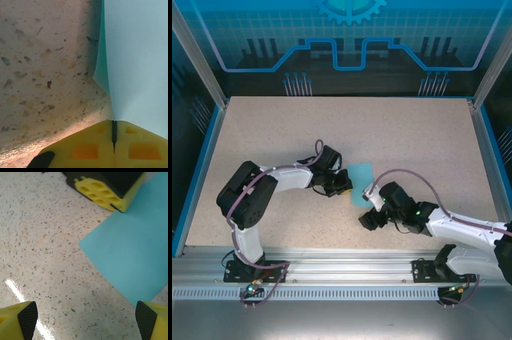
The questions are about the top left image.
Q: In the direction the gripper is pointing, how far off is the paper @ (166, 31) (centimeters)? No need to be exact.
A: 4
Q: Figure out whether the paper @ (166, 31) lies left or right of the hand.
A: right
